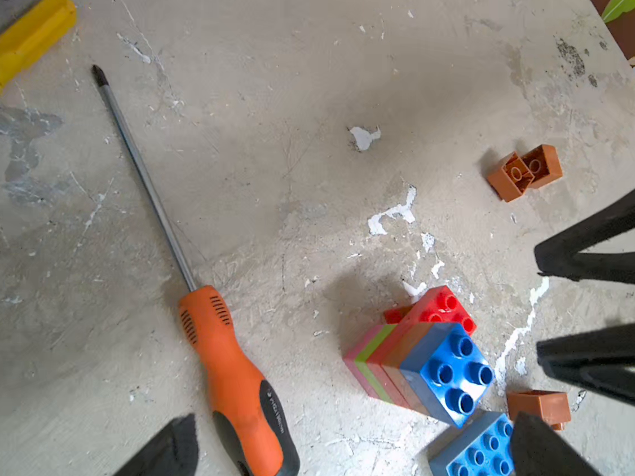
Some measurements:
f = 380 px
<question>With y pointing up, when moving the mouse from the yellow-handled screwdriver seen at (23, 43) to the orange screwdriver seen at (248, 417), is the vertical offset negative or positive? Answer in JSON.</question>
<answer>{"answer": "negative"}</answer>
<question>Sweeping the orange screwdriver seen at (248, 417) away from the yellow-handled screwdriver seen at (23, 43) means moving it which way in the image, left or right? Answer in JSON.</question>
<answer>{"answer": "right"}</answer>
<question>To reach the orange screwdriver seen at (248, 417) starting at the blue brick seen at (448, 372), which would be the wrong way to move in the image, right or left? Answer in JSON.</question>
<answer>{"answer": "right"}</answer>
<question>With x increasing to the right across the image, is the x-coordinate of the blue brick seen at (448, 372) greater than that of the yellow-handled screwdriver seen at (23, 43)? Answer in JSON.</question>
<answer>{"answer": "yes"}</answer>
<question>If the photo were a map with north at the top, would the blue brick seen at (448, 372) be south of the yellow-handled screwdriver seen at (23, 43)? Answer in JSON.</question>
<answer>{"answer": "yes"}</answer>
